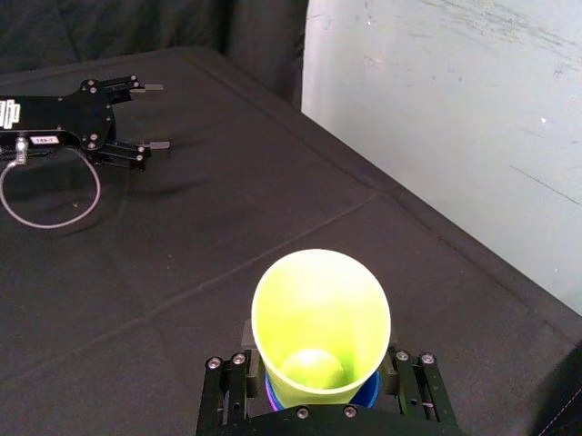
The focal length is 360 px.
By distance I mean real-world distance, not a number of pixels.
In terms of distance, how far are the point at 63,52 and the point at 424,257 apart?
0.724 m

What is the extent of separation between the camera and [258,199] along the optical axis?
43.6 cm

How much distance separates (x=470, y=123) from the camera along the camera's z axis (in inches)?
24.94

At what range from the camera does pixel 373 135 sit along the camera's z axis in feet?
2.791

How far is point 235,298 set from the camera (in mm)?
336

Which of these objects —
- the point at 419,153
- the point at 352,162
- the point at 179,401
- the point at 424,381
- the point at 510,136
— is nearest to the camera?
the point at 424,381

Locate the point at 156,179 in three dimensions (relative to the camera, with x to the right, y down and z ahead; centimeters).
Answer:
(-17.4, -5.6, 45.2)

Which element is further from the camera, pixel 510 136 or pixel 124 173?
pixel 510 136

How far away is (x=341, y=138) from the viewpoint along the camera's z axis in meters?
0.954

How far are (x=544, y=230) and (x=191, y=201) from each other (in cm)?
56.4

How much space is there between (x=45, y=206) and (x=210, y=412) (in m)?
0.379

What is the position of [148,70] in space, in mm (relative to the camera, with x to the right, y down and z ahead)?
(-277, -292, 675)

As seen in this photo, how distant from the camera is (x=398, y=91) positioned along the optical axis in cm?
74.3

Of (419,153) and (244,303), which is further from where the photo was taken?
(419,153)

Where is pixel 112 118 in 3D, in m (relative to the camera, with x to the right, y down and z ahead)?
(-0.177, -0.102, 0.345)

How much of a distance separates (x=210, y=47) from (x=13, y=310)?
68.0 centimetres

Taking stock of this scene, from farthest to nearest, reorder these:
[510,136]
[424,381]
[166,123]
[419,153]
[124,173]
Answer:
[419,153]
[510,136]
[166,123]
[124,173]
[424,381]

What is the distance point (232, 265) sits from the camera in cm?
36.3

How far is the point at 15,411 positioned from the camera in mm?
258

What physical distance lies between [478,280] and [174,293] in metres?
0.304

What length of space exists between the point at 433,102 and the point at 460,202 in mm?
203

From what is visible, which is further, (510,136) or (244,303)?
(510,136)

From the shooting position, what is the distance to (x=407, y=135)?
30.01 inches
